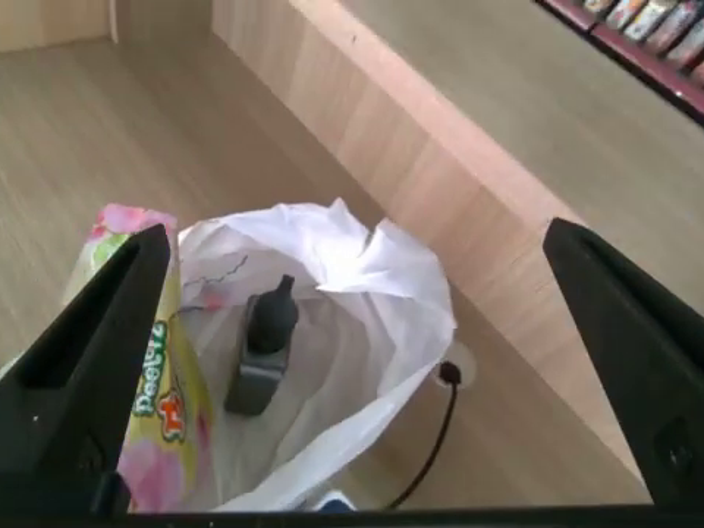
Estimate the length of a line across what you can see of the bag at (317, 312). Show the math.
Physical span ≈ 19.9 cm
Edges: (316, 206), (319, 483)
Apparent span = √((319 - 316)² + (483 - 206)²) = 277 px
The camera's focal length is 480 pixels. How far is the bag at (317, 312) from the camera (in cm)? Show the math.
Distance = focal length · physical span / apparent span = 480 · 19.9 / 277 = 34.5 cm
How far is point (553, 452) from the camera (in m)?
0.468
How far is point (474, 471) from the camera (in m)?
0.442
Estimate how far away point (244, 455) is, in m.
0.381
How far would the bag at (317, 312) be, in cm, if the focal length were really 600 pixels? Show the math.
Distance = focal length · physical span / apparent span = 600 · 19.9 / 277 = 43.1 cm
